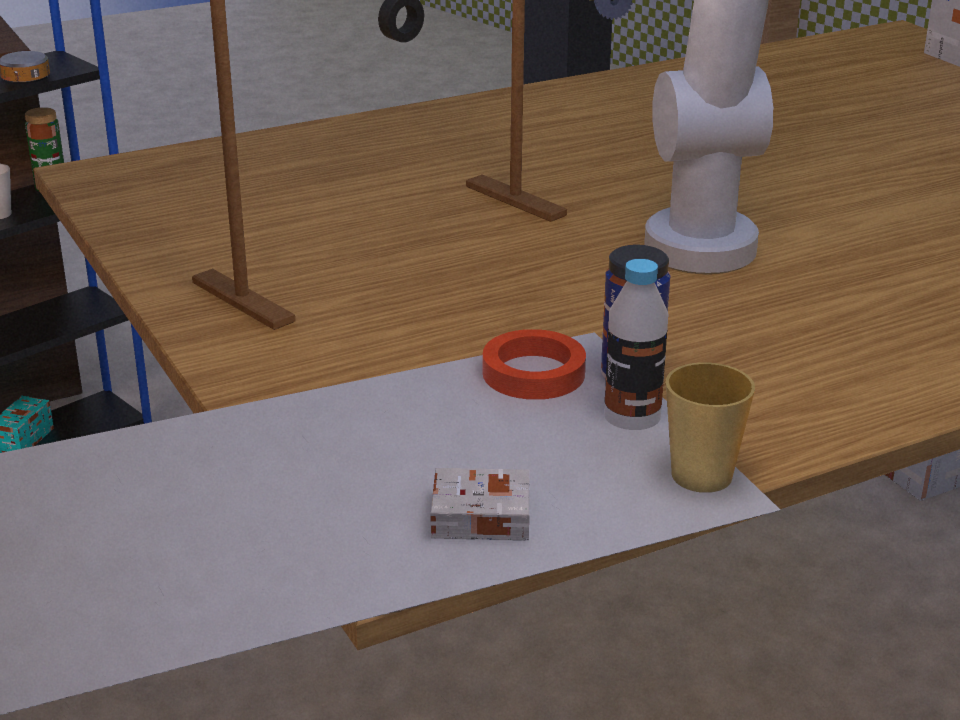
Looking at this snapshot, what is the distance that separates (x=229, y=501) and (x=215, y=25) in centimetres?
51.0

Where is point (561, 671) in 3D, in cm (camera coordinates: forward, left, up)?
(236.4, -13.1, -50.2)

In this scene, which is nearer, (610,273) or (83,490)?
(83,490)

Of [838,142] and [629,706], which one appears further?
[629,706]

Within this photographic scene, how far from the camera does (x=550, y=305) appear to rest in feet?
5.49

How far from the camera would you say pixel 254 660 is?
7.823 ft

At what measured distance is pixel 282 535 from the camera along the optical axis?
128.4 cm

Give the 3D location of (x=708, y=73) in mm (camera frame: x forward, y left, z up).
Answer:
(1640, -255, 320)

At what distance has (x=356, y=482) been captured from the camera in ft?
4.45

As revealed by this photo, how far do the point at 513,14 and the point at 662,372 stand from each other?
0.60m

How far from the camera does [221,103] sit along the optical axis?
155.5cm

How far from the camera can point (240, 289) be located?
1.66m

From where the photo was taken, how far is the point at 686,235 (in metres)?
1.76

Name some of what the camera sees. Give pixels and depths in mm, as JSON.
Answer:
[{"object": "bottle", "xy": [636, 350], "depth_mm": 1395}]

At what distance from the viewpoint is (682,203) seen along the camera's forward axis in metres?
1.74

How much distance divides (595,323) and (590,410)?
0.19 meters

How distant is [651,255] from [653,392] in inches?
5.60

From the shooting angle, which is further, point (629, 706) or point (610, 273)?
point (629, 706)
